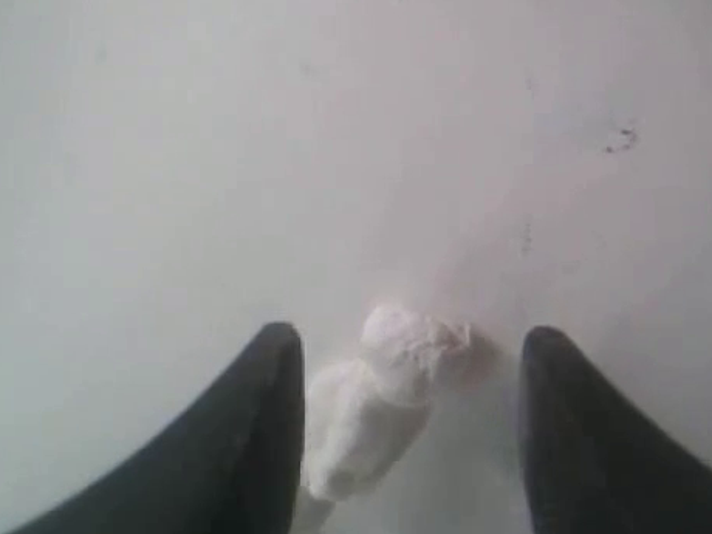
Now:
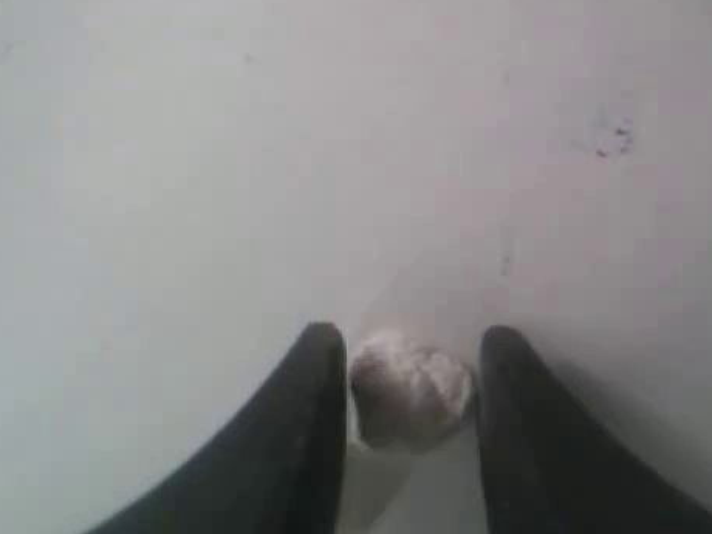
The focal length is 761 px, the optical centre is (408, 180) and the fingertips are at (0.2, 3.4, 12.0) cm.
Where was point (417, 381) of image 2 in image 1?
[432, 346]
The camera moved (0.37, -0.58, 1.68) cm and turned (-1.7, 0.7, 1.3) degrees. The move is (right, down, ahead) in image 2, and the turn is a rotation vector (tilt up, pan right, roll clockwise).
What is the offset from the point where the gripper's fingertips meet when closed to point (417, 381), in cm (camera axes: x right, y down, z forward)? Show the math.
Match in image 1: (432, 346)
Lens distortion: small
Corrected for the turn = (432, 346) rotated by (1.7, -0.7, -1.3) degrees = (426, 322)
Shift in y = 322 − 381 = -59 px
Pixels from centre = 322 − 180 = 142 px
Depth = (focal length × move down − pixels from centre × move ahead) ÷ shift = (761 × (-0.58) − 142 × 1.68) ÷ (-59) = (-441.38 − 238.56) ÷ (-59) = -679.94 ÷ (-59) = 11.5 cm
Right of the camera = (x − centre x) × depth ÷ focal length = (417 − 408) × 11.5 ÷ 761 = 0.1 cm
Down from the camera = (y − centre y) × depth ÷ focal length = (381 − 180) × 11.5 ÷ 761 = 3.0 cm
From the fingertips = (right, down, depth) − fingertips = (0.1, 3.0, 11.5) − (0.2, 3.4, 12.0) = (-0.1, -0.4, -0.5) cm
Between the fingers? yes
